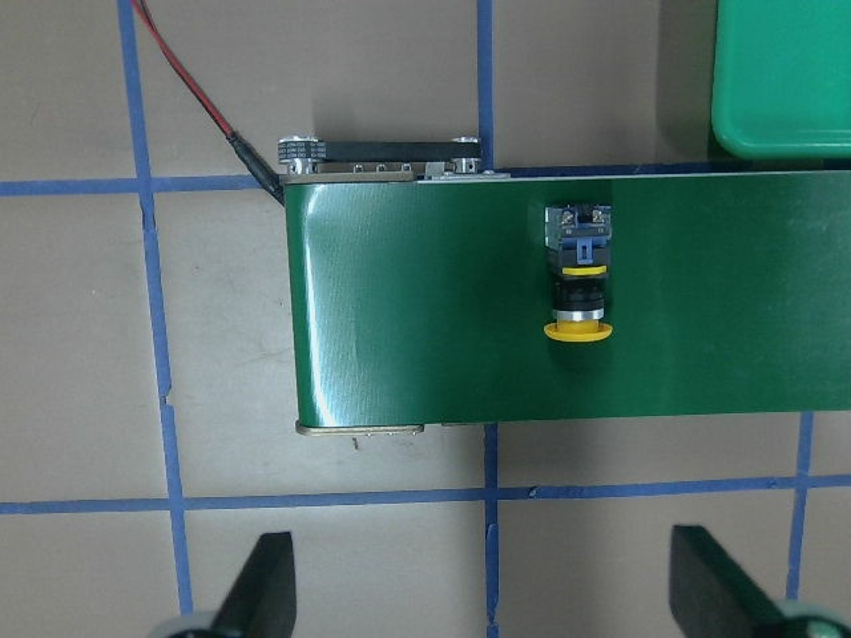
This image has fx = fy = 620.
Query: What planar nudge makes the fingers point straight at the green tray at (781, 99)?
Result: 23 cm to the right; 18 cm up
Query: how far forward must the claw go to be level with the green tray at (781, 99)
Result: 28 cm
